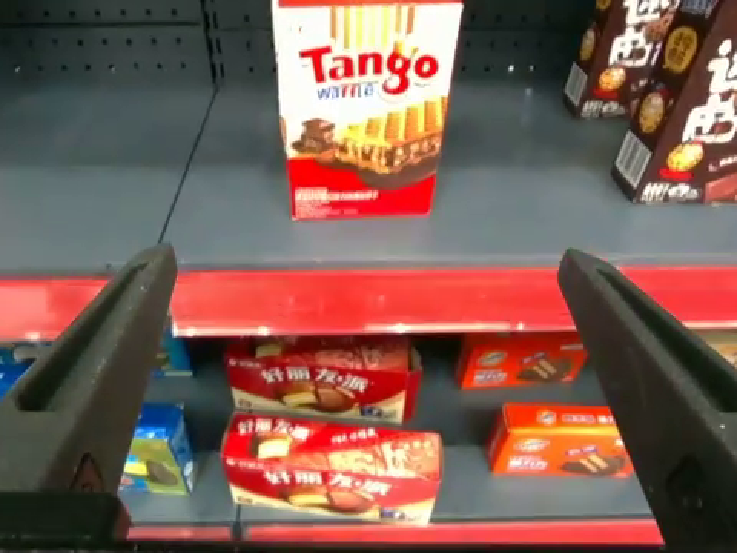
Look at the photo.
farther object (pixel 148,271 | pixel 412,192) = Pixel 412,192.
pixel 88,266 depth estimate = 290 mm.
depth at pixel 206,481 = 572 mm.
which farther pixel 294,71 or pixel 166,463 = Pixel 166,463.
